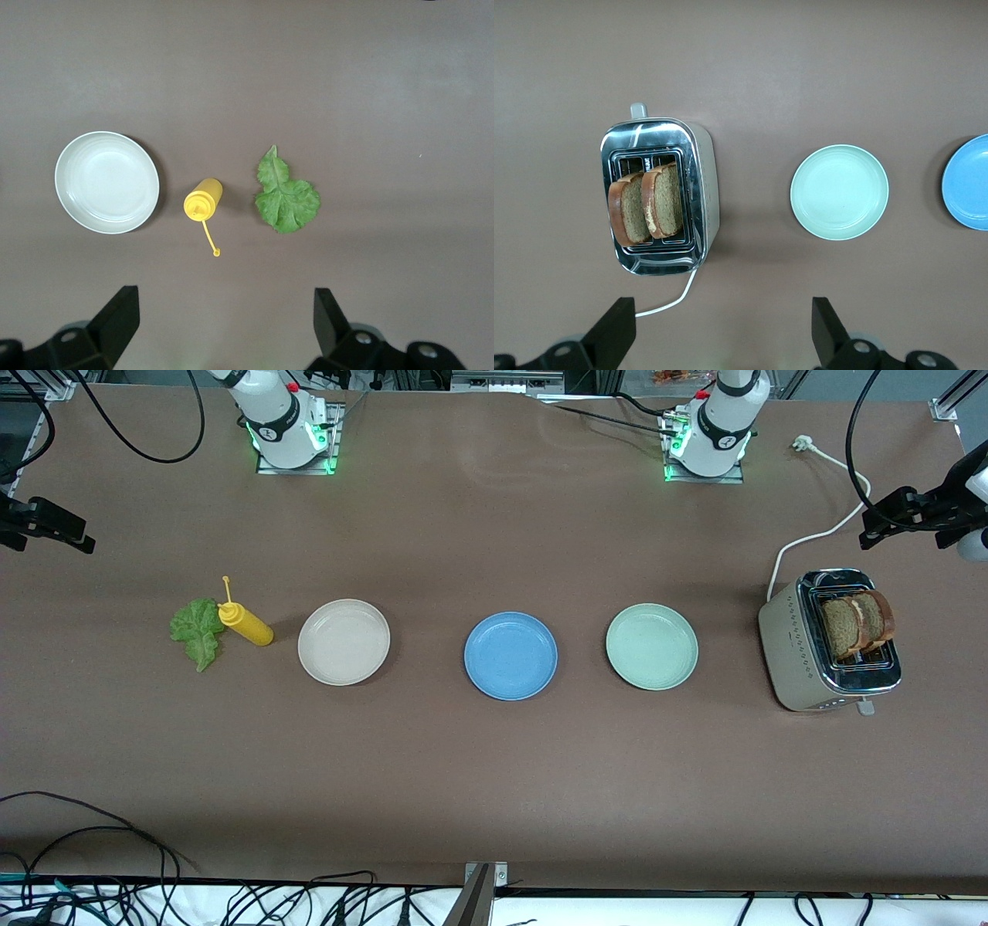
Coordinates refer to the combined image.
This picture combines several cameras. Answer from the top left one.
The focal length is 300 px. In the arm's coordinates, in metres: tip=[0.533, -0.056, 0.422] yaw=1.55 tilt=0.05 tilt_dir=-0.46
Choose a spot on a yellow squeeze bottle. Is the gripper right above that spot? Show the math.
Yellow squeeze bottle: pixel (202, 199)
Going straight down, the gripper lands at: (245, 182)
Gap right in the picture: about -0.059 m
Gap up in the picture: about -0.002 m
Picture right, in the arm's axes = (cos(yaw), sin(yaw)) = (cos(1.55), sin(1.55)) = (0.021, 1.000)
Picture up, in the arm's axes = (-sin(yaw), cos(yaw)) = (-1.000, 0.021)
Move = gap right * picture right + gap up * picture up = -0.059 * (0.021, 1.000) + (-0.002) * (-1.000, 0.021) = (0.001, -0.059) m
Target = tip + move = (0.533, -0.056) + (0.001, -0.059) = (0.534, -0.115) m
Length of the move = sqrt(0.001^2 + (-0.059)^2) = 0.059 m
Lined up (within 0.02 m)? 0.059 >= 0.02, so no
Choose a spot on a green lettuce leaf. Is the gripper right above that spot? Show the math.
Green lettuce leaf: pixel (287, 197)
Going straight down, the gripper lands at: (245, 182)
Gap right in the picture: about 0.079 m
Gap up in the picture: about -0.028 m
Picture right, in the arm's axes = (cos(yaw), sin(yaw)) = (cos(1.55), sin(1.55)) = (0.021, 1.000)
Picture up, in the arm's axes = (-sin(yaw), cos(yaw)) = (-1.000, 0.021)
Move = gap right * picture right + gap up * picture up = 0.079 * (0.021, 1.000) + (-0.028) * (-1.000, 0.021) = (0.030, 0.078) m
Target = tip + move = (0.533, -0.056) + (0.030, 0.078) = (0.563, 0.022) m
Length of the move = sqrt(0.030^2 + 0.078^2) = 0.084 m
Lined up (within 0.02 m)? 0.084 >= 0.02, so no
